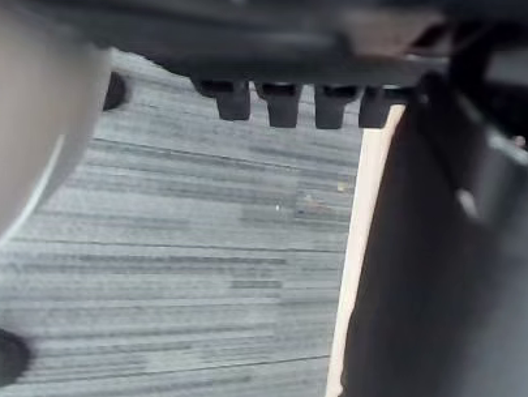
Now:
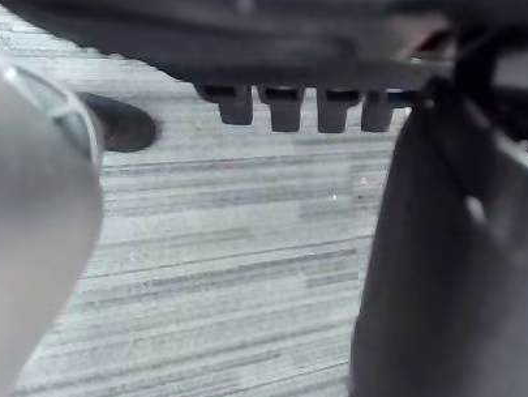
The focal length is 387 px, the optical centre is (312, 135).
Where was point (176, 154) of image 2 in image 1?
[132, 136]
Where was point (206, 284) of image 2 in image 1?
[134, 267]
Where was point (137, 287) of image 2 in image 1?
[64, 259]
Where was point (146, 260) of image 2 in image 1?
[79, 233]
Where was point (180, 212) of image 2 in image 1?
[124, 193]
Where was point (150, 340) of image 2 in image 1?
[65, 312]
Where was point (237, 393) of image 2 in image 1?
[141, 376]
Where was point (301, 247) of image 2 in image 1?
[235, 248]
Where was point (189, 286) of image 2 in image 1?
[117, 266]
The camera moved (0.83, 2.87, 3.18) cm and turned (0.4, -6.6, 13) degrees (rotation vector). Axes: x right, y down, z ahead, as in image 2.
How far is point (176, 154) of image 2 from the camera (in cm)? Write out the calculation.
Match in image 1: (132, 136)
Lens distortion: small
Without the rotation = (132, 136) rotated by (-0.4, 6.6, -13) degrees = (188, 172)
Disparity in y = 172 - 154 = 18 px
Pixels from centre = 172 - 135 = 37 px
Depth = (focal length * move down - pixels from centre * move ahead) / disparity = (387 * 2.87 - 37 * 3.18) / 18 = (1110.69 - 117.66) / 18 = 993.03 / 18 = 55.2 cm
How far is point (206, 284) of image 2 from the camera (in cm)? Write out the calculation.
Match in image 1: (134, 267)
Lens distortion: small
Without the rotation = (134, 267) rotated by (-0.4, 6.6, -13) degrees = (217, 295)
Disparity in x = 217 - 206 = 11 px
Pixels from centre = 217 - 312 = -95 px
Depth = (focal length * move right - pixels from centre * move ahead) / disparity = (387 * 0.83 - (-95) * 3.18) / 11 = (321.21 - (-302.1)) / 11 = 623.31 / 11 = 56.7 cm
